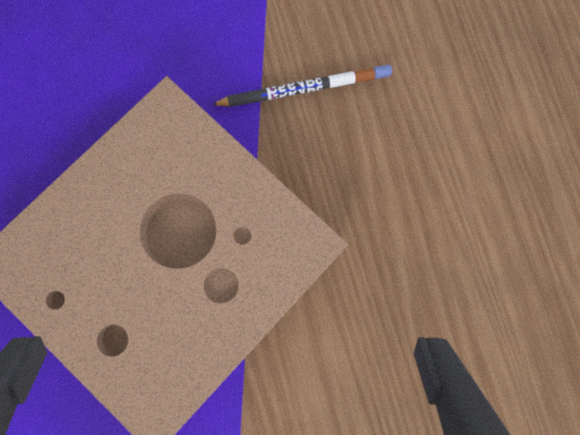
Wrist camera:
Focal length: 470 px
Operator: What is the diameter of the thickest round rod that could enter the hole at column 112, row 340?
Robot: 1.7 centimeters
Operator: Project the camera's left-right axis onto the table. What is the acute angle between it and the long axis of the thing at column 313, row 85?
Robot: 13 degrees
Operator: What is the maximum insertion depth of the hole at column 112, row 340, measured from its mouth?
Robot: 1.1 centimeters
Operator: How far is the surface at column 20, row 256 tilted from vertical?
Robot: 90 degrees
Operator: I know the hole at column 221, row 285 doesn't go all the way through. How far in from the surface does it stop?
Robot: 0.6 centimeters
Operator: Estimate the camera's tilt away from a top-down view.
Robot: 10 degrees
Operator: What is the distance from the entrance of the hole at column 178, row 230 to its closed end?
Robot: 1.8 centimeters
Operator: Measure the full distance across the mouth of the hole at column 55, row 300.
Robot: 1.0 centimeters
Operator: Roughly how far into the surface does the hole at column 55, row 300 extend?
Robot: 0.9 centimeters
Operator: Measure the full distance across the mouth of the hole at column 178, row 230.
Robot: 4.4 centimeters
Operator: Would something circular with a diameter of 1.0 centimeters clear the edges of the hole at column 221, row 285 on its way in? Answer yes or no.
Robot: Yes
